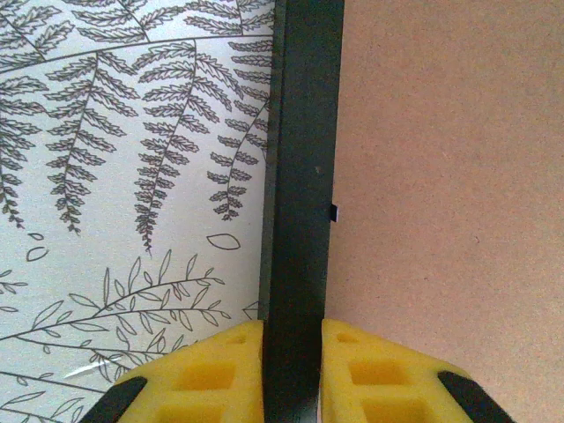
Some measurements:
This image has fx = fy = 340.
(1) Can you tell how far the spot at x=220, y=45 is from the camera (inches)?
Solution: About 3.6 inches.
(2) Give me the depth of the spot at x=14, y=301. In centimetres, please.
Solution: About 8.4 centimetres.
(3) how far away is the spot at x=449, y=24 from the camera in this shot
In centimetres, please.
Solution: About 11.1 centimetres.
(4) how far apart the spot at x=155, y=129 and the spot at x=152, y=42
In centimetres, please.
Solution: About 2.2 centimetres.
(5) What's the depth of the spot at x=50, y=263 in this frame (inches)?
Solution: About 3.4 inches.
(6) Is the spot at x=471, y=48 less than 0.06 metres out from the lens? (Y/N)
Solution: N.
